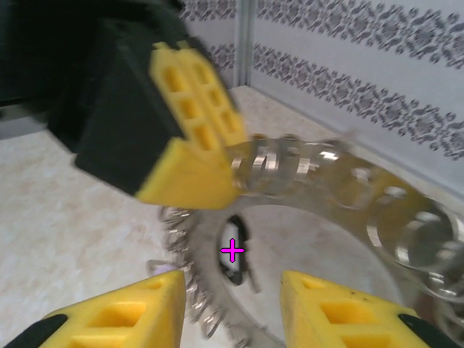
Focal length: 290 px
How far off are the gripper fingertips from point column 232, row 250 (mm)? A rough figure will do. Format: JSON {"answer_mm": 44}
